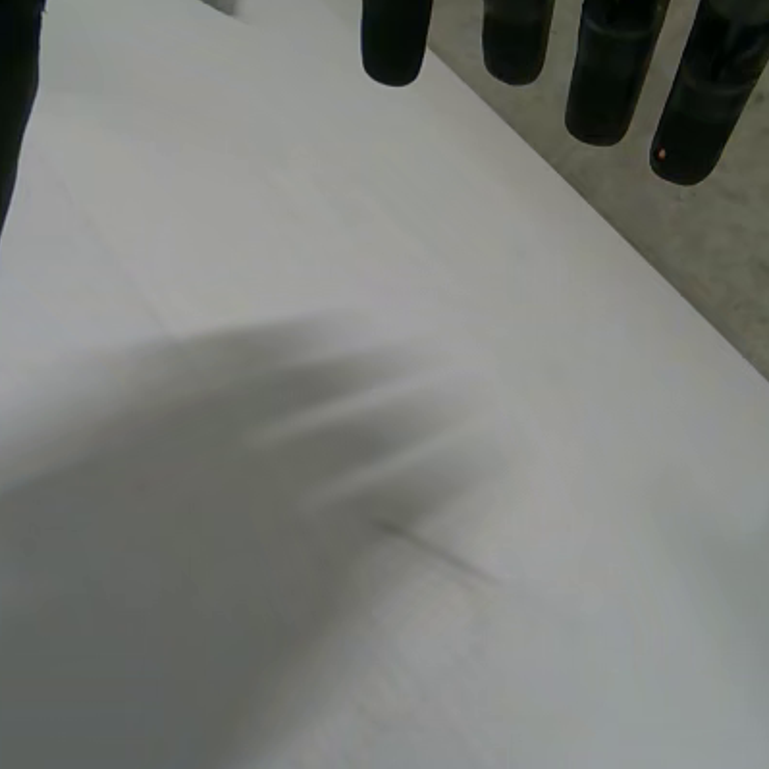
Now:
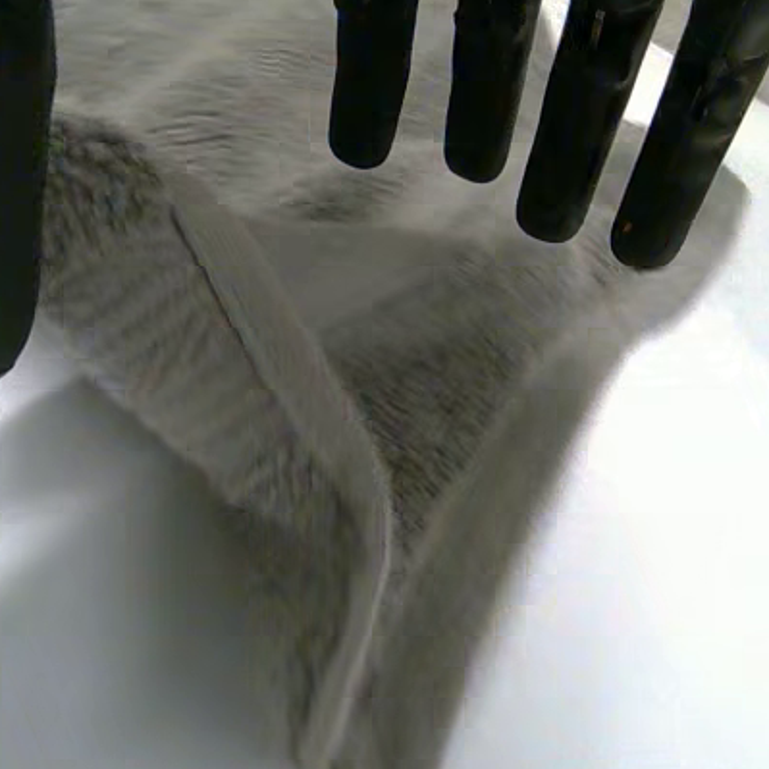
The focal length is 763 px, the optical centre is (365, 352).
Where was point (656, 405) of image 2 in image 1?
out of view
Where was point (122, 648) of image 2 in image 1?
out of view
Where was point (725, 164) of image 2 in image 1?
out of view
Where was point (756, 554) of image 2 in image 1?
out of view
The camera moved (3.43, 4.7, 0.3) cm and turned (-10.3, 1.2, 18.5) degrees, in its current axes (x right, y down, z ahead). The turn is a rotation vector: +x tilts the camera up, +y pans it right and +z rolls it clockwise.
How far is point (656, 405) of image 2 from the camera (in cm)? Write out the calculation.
Same point in image 1: out of view, so can't triangulate
Depth by eye ≈ 21.9 cm
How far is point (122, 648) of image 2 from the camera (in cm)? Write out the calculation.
Same point in image 1: out of view, so can't triangulate
Depth by eye ≈ 11.7 cm
